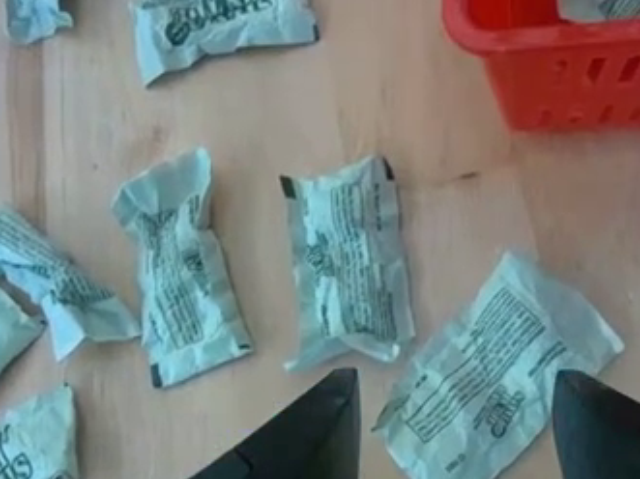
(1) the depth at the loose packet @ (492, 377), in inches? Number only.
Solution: 5.6
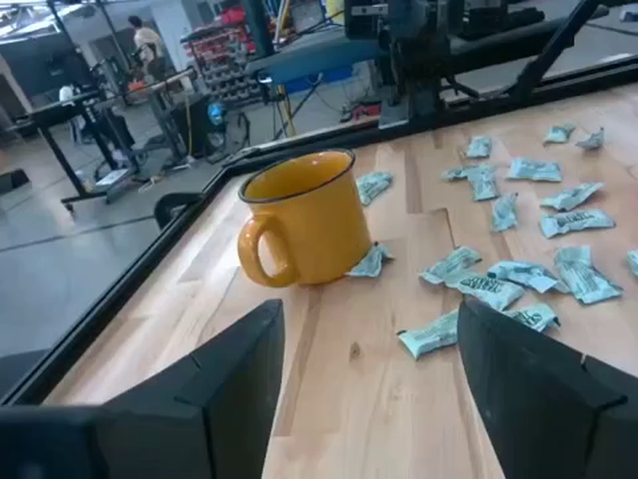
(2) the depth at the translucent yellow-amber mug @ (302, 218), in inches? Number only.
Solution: 13.0
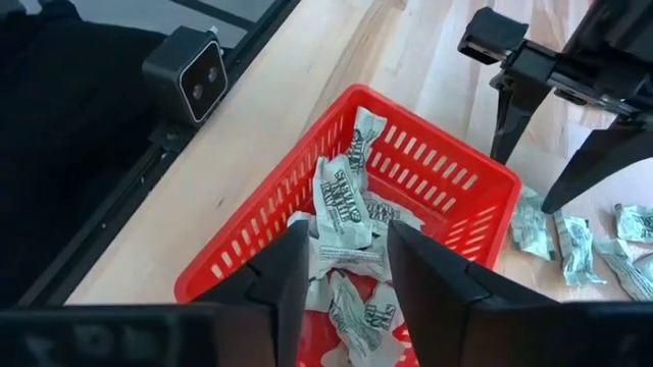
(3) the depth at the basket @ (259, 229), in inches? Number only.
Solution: 6.8
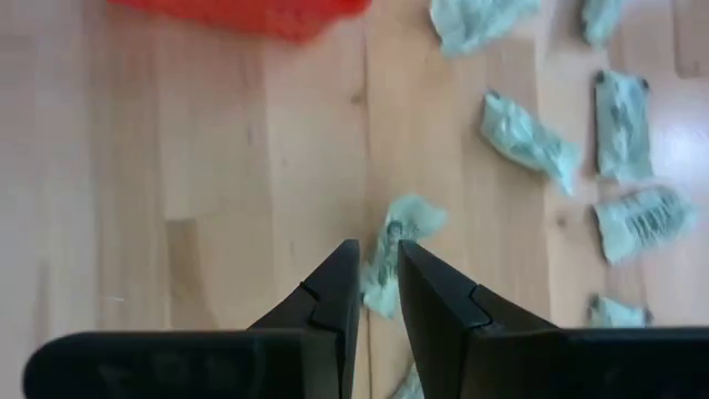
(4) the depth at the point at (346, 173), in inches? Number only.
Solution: 6.4
